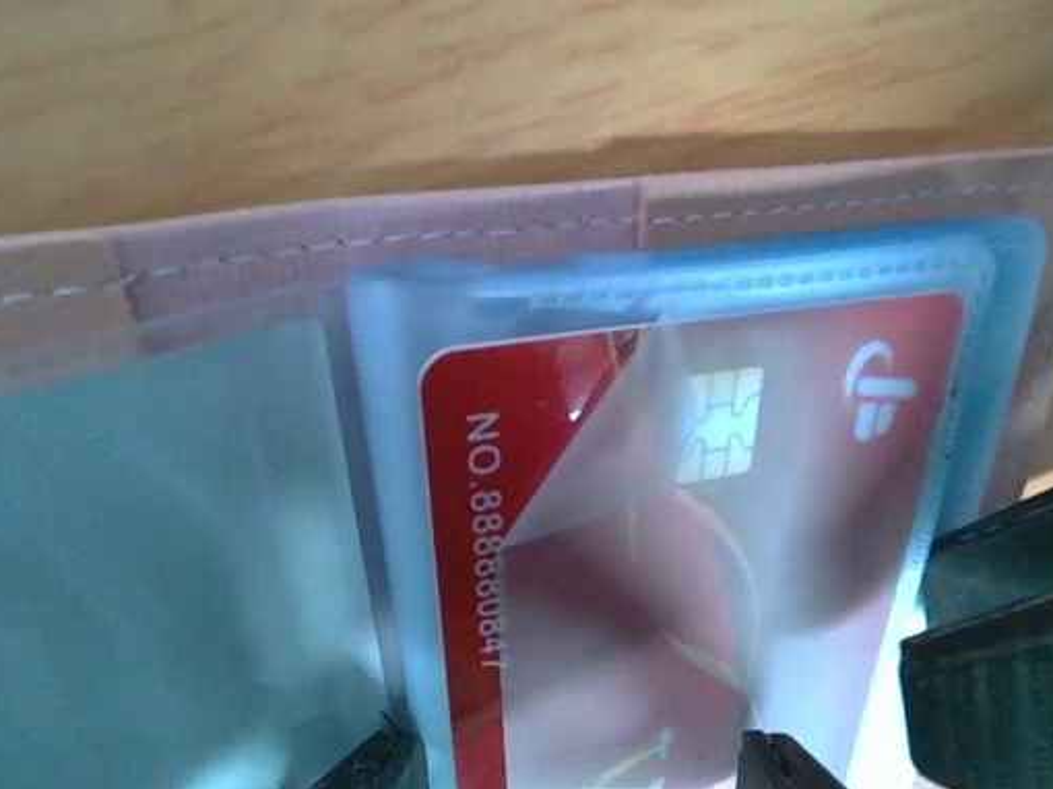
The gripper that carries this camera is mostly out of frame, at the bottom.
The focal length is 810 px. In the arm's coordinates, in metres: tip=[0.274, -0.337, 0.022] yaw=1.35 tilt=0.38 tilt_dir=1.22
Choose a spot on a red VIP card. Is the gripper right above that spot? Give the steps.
Red VIP card: at (676, 507)
Where the gripper would land: (580, 775)
Gap right in the picture ~ 0.011 m
Gap up in the picture ~ 0.035 m
Picture right, in the arm's axes = (cos(yaw), sin(yaw)) = (cos(1.35), sin(1.35)) = (0.219, 0.976)
Picture up, in the arm's axes = (-sin(yaw), cos(yaw)) = (-0.976, 0.219)
Move = gap right * picture right + gap up * picture up = 0.011 * (0.219, 0.976) + 0.035 * (-0.976, 0.219) = (-0.032, 0.018) m
New position = tip + move = (0.274, -0.337) + (-0.032, 0.018) = (0.242, -0.319) m
Distance to move = sqrt((-0.032)**2 + 0.018**2) = 0.037 m
Lined up (within 0.02 m)? 0.037 >= 0.02, so no
